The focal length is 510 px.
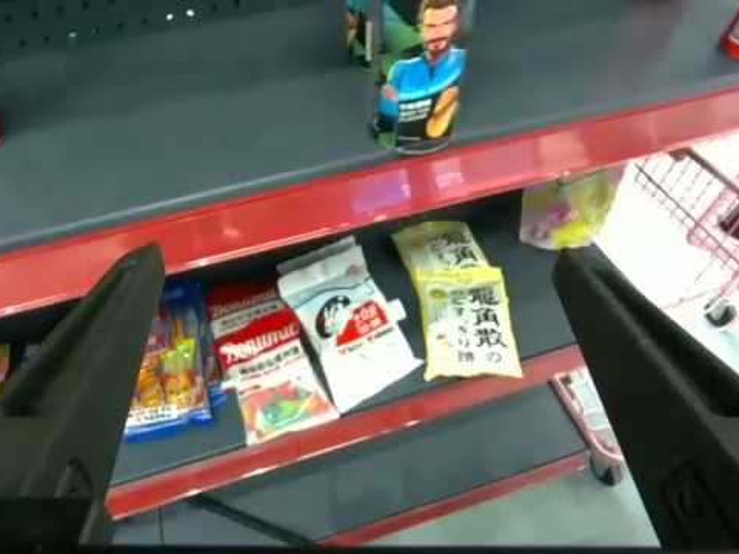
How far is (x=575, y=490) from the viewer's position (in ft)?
3.738

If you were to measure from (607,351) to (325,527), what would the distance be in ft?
3.221

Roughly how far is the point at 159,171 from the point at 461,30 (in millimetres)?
228

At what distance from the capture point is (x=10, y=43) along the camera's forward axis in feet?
1.567

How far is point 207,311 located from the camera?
0.780 metres

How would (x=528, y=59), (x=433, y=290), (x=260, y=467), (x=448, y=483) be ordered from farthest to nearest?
(x=448, y=483), (x=433, y=290), (x=260, y=467), (x=528, y=59)

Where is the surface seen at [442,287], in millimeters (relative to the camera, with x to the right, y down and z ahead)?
(113, 17, 798)

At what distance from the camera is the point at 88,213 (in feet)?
1.081

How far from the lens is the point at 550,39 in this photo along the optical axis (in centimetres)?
48.5

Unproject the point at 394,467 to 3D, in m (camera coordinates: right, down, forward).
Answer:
(0.051, 0.391, 1.030)

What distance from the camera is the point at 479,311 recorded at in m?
0.766

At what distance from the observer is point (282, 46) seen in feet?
1.598

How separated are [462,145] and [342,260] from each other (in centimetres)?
41.7

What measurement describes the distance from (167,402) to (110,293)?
0.612 m

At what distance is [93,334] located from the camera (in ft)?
0.291

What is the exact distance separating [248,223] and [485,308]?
499 mm

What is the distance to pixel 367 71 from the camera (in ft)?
1.479

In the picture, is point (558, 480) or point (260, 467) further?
point (558, 480)

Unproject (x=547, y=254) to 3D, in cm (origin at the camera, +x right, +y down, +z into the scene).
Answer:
(29.8, -3.7, 87.8)

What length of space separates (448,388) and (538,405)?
50.2 centimetres

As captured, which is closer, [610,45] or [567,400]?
[610,45]

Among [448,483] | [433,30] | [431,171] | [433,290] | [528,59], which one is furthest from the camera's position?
[448,483]

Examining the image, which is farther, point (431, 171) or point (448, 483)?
point (448, 483)
